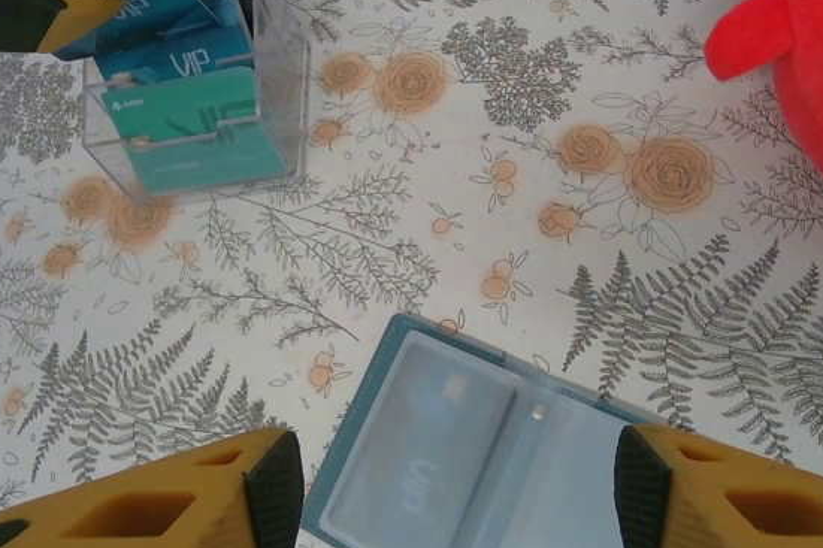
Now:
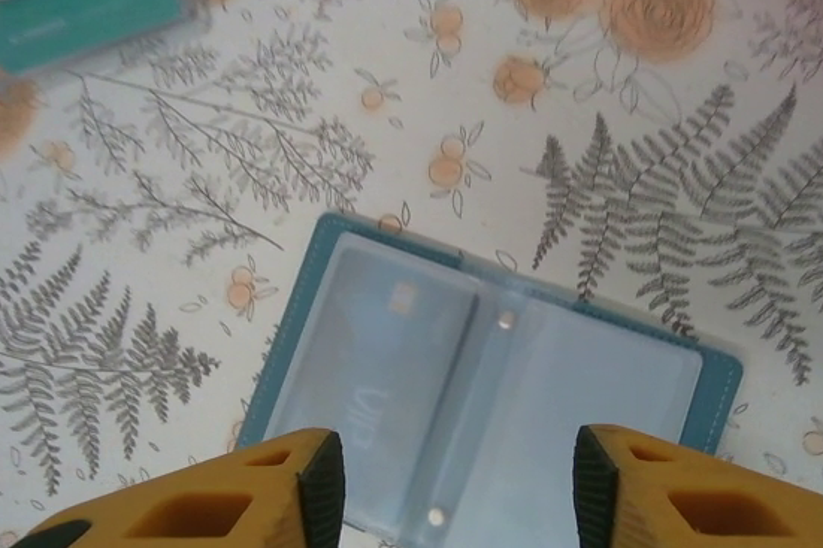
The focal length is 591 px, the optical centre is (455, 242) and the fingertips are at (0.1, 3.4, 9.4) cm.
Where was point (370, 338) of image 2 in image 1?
[426, 419]
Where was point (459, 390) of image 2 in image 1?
[496, 468]
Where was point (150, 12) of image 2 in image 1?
[263, 167]
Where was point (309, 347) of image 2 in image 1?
[375, 423]
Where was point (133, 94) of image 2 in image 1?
[252, 209]
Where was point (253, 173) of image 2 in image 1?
[340, 278]
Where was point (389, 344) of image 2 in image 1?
[441, 424]
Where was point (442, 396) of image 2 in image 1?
[482, 472]
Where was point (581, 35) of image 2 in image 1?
[609, 188]
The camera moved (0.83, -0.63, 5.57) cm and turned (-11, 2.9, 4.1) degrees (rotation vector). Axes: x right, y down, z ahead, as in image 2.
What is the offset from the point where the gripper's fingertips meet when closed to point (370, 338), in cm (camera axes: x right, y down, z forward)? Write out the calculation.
Match in image 1: (426, 419)
Lens distortion: small
With the camera's turn undone = (426, 419) rotated by (11, -2.9, -4.1) degrees = (406, 304)
Disparity in x = 406 - 370 = 36 px
Pixels from centre = 406 - 455 = -49 px
Depth = (focal length · move right - pixels from centre · move ahead) / disparity = (591 · 0.83 - (-49) · 5.57) / 36 = (490.53 - (-272.93)) / 36 = 763.46 / 36 = 21.2 cm
Right of the camera = (x - centre x) · depth / focal length = (370 - 455) · 21.2 / 591 = -3.0 cm
Down from the camera = (y - centre y) · depth / focal length = (338 - 242) · 21.2 / 591 = 3.4 cm
From the fingertips = (right, down, depth) - fingertips = (-3.0, 3.4, 21.2) - (0.1, 3.4, 9.4) = (-3.1, 0.0, 11.8) cm
Between the fingers? no
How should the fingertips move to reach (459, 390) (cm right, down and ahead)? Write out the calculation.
Match in image 1: (496, 468)
Lens distortion: small
With the camera's turn undone = (496, 468) rotated by (11, -2.9, -4.1) degrees = (476, 343)
Disparity in y = 343 - 390 = -47 px
Pixels from centre = 343 - 242 = 101 px
Depth = (focal length · move down - pixels from centre · move ahead) / disparity = (591 · (-0.63) - 101 · 5.57) / (-47) = (-372.33 - 562.57) / (-47) = -934.9 / (-47) = 19.9 cm
Right of the camera = (x - centre x) · depth / focal length = (459 - 455) · 19.9 / 591 = 0.1 cm
Down from the camera = (y - centre y) · depth / focal length = (390 - 242) · 19.9 / 591 = 5.0 cm
From the fingertips = (right, down, depth) - fingertips = (0.1, 5.0, 19.9) - (0.1, 3.4, 9.4) = (0.0, 1.6, 10.5) cm
Between the fingers? no
